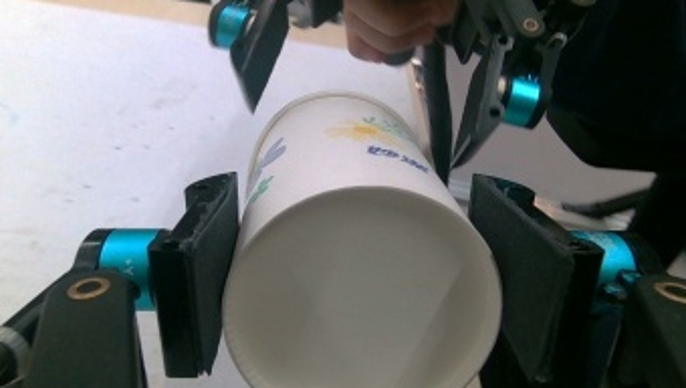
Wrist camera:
Q1. Compute the norm of the vector from the spot at pixel x=456, y=386 to the cup at x=362, y=294.
A1. 2.7cm

Q2. What depth would a depth sensor at the camera report for the cup at x=362, y=294?
A2. 8.1cm

Q3. Has the spot at pixel x=370, y=366 got more than 4cm of space between it and the camera?
A3. yes

Q4. Compute the depth of the spot at pixel x=450, y=289 in camera coordinates.
A4. 8.2cm

